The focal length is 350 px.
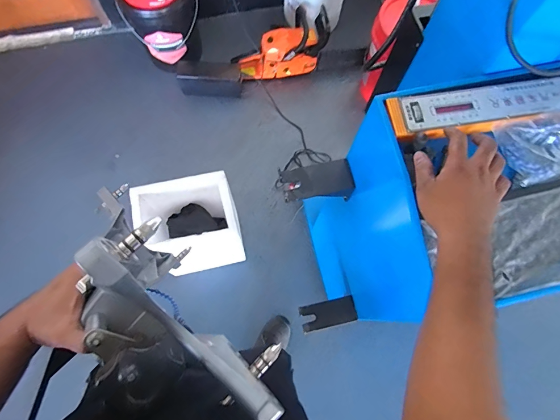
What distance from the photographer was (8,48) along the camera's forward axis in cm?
173.0

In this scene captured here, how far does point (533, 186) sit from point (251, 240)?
1.112 metres

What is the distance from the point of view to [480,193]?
408 mm

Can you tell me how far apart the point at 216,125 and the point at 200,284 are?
72.7cm

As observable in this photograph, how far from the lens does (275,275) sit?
145.3 centimetres

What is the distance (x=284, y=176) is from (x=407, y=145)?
270mm

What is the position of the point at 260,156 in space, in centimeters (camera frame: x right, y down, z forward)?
(-8.8, -23.9, 157.8)

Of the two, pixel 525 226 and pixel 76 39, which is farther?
pixel 76 39

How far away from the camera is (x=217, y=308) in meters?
1.425

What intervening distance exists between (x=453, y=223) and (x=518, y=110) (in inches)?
10.63

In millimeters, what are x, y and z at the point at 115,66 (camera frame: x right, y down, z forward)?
(-785, -685, 1672)

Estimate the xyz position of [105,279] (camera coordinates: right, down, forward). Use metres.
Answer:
(-0.126, 0.050, 0.252)

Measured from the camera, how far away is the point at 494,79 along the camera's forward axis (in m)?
0.551

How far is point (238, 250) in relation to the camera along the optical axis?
140.8cm

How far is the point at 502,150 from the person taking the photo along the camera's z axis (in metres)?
0.531

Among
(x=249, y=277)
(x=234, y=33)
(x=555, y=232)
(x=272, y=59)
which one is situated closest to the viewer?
(x=555, y=232)

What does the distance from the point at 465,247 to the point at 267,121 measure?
1.342 meters

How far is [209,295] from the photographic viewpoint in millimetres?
1426

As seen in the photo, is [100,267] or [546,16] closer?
[100,267]

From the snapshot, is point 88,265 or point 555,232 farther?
point 555,232

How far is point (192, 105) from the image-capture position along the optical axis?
1651 mm

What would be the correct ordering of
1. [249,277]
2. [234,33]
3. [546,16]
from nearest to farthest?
[546,16] → [249,277] → [234,33]

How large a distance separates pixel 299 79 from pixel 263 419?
5.514 feet
